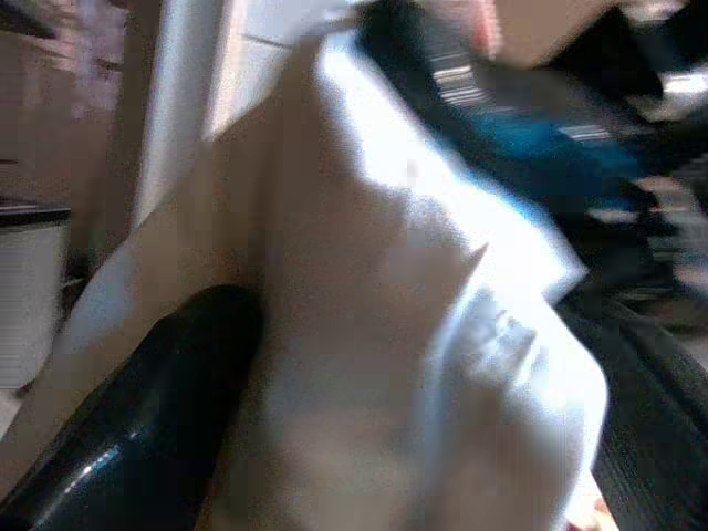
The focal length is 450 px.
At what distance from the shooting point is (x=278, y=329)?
77 mm

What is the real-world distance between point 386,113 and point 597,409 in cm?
5.5

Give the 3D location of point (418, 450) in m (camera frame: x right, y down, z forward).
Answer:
(0.009, 0.027, 0.065)

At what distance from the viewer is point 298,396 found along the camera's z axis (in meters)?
0.07

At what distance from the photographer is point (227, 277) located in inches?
3.79

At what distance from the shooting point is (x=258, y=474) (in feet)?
0.24

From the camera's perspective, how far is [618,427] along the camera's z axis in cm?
6.8

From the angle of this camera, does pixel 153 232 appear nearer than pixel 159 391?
No

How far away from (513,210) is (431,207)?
0.068 feet

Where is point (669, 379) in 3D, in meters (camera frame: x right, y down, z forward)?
(0.045, 0.016, 0.064)

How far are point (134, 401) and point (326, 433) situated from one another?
1.11 inches

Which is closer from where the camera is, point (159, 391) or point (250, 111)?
point (159, 391)

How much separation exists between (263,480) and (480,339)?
0.04m

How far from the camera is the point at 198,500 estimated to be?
0.07 m

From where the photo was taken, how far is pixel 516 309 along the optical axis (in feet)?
0.20

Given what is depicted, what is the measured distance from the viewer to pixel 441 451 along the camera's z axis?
0.06m

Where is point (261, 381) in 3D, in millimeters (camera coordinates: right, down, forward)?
(-17, 20, 78)

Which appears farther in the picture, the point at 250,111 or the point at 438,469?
the point at 250,111

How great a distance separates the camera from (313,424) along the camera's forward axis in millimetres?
70
